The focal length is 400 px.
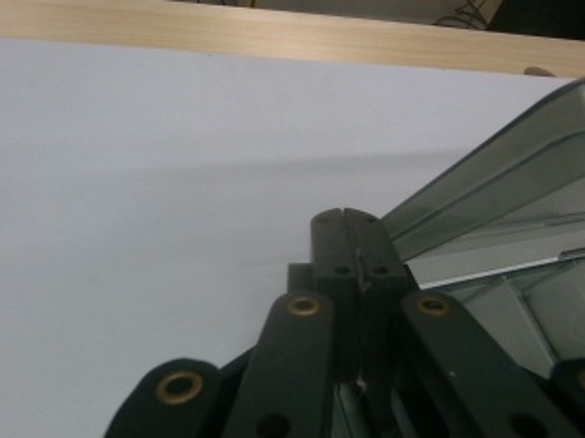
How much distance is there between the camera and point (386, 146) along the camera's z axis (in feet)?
0.916

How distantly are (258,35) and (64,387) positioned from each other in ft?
1.005

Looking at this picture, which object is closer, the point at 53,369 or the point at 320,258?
the point at 320,258

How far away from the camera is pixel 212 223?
219 mm

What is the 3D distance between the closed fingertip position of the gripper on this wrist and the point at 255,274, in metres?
0.103

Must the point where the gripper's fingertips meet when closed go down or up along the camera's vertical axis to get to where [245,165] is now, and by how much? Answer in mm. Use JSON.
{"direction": "up", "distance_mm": 41}

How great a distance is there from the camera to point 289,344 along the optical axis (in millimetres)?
63

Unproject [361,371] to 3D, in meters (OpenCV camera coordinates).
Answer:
(0.014, 0.031, 0.080)

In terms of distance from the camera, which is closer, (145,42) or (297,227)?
(297,227)

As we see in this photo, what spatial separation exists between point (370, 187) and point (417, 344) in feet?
0.655

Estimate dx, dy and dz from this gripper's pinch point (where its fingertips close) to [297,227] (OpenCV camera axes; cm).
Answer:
(-1.0, -0.3, 11.6)

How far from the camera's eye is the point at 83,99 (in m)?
0.247

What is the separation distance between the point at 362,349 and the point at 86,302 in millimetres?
152

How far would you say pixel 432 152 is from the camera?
28.6 cm

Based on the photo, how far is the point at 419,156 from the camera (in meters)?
0.281

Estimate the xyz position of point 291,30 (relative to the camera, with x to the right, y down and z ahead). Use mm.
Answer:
(-1, -176, 368)

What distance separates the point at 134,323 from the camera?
18.3 centimetres

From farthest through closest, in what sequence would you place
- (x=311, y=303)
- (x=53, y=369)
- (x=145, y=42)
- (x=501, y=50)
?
(x=501, y=50) > (x=145, y=42) > (x=53, y=369) > (x=311, y=303)

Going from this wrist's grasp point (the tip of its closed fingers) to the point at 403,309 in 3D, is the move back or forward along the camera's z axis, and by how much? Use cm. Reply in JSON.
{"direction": "back", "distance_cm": 4.2}

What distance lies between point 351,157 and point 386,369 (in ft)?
0.664

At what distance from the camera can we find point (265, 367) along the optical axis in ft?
0.188

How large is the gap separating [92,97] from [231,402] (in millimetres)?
244

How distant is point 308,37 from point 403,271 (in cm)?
33.7

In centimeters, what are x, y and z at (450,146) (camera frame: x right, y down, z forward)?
(11.9, -5.4, 29.3)

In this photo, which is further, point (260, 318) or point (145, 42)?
point (145, 42)

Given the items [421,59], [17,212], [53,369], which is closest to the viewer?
[53,369]

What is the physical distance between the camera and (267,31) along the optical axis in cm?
35.9
